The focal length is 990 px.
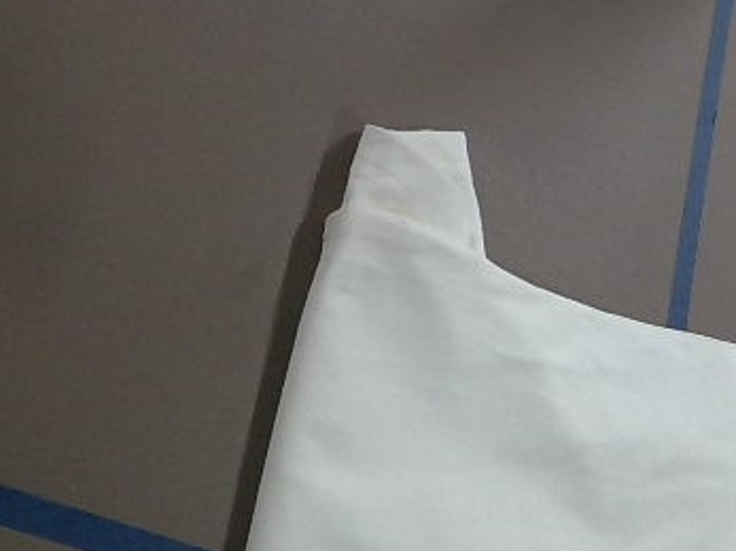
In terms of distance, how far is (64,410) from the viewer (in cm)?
29.1

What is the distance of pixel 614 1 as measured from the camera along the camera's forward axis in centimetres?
42.3

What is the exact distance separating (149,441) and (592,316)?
175 mm

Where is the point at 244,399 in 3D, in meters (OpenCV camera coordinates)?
(-0.039, 0.039, 0.316)

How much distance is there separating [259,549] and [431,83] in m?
0.18

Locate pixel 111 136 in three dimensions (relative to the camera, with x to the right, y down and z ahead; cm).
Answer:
(-8.2, -4.4, 31.3)

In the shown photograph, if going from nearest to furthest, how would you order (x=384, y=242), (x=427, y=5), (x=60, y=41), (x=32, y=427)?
1. (x=32, y=427)
2. (x=60, y=41)
3. (x=384, y=242)
4. (x=427, y=5)

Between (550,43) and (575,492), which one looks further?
(550,43)

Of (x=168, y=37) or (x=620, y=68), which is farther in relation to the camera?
(x=620, y=68)

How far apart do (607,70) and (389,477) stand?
199 mm

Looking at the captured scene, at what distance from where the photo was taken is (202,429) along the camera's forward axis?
308 mm

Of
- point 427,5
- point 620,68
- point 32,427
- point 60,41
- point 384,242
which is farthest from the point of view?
point 620,68

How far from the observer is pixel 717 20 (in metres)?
0.45

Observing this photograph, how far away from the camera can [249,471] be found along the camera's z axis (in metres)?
0.31

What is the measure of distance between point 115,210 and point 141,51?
0.183 ft

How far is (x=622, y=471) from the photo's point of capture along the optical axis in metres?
0.37

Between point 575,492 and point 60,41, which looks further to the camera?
point 575,492

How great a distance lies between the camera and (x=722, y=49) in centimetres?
44.7

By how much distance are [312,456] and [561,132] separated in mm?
168

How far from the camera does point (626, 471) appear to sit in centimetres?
37.1

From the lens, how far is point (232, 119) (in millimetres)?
333

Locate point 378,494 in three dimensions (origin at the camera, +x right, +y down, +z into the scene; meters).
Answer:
(0.003, 0.070, 0.325)
